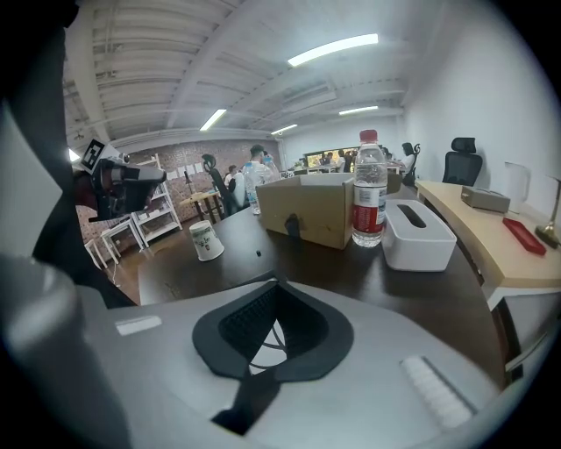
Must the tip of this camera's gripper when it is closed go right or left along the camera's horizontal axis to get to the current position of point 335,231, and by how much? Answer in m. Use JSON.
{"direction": "right", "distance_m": 0.114}

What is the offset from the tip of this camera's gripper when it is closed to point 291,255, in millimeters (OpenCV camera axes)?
(31, 23, 162)

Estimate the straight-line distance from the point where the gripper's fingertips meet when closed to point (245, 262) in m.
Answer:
0.183

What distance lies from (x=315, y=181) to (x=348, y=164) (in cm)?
383.2

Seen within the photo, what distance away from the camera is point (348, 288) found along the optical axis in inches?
6.63

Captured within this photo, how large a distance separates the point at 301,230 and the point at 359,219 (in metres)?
0.129

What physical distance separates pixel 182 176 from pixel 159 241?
1.875 meters

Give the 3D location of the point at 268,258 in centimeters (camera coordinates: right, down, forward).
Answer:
(-2.4, 8.3, 27.3)

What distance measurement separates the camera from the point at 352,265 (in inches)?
8.17

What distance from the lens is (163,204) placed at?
2.637 m

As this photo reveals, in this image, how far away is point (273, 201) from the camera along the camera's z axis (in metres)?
0.332

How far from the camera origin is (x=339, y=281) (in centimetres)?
18.6

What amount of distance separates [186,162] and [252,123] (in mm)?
2582

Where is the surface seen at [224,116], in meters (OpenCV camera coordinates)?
(-1.545, -2.905, 2.999)

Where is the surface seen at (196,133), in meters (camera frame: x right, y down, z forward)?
(-2.499, -2.580, 3.178)

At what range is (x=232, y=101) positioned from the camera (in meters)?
2.453

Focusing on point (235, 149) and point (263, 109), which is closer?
point (263, 109)

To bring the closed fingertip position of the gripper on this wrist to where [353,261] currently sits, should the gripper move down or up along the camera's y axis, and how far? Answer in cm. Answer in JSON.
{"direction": "down", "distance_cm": 2.4}

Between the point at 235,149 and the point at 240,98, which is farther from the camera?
the point at 235,149

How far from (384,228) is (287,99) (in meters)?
4.207

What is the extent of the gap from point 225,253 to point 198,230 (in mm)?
89

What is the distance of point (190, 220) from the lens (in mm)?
3387

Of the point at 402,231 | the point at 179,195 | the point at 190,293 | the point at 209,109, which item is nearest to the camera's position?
the point at 402,231

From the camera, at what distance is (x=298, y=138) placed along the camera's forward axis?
491.7cm

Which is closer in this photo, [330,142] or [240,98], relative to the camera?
[240,98]

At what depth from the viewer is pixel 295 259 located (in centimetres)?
25.5

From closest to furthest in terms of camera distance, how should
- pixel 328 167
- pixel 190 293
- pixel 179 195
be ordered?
pixel 190 293, pixel 179 195, pixel 328 167
